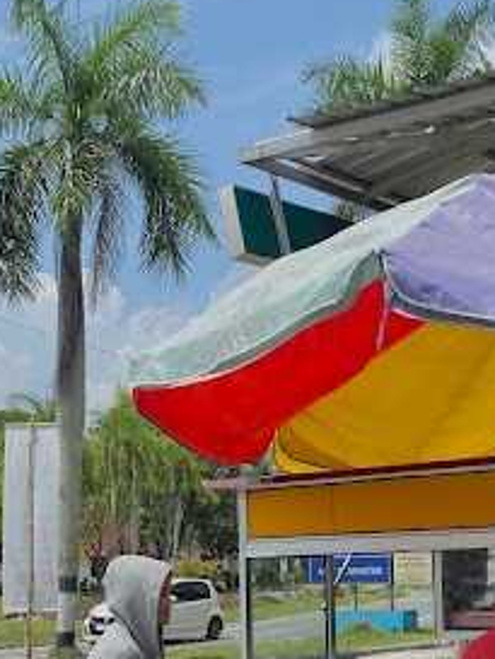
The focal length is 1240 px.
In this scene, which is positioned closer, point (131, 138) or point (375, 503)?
point (375, 503)

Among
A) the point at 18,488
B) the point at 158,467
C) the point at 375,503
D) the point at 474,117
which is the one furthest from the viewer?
the point at 158,467

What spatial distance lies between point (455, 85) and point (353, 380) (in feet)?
7.18

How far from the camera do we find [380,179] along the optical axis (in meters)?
7.36

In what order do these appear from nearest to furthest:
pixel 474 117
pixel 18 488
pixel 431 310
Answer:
pixel 431 310 → pixel 474 117 → pixel 18 488

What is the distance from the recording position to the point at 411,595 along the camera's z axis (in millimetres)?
4218

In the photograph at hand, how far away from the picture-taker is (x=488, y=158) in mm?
7097

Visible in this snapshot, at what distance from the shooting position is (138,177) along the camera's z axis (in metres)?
20.1

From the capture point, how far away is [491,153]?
277 inches

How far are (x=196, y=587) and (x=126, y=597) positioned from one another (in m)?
23.8

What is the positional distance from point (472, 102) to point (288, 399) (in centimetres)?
248

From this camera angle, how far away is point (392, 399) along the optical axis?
16.3 ft

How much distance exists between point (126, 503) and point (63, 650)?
91.0 ft

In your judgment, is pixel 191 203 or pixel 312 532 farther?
pixel 191 203

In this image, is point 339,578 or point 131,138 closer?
point 339,578

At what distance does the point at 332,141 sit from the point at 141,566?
294cm

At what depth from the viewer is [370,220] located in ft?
10.8

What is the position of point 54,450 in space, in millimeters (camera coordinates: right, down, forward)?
(-2816, 1785, 18454)

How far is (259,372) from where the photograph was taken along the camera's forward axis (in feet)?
14.2

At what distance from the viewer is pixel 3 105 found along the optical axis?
19919mm

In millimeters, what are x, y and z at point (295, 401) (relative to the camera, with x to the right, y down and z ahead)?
(179, 268, 4607)

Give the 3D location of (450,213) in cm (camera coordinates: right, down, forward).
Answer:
(48, -27, 296)

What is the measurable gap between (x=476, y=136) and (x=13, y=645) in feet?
81.0
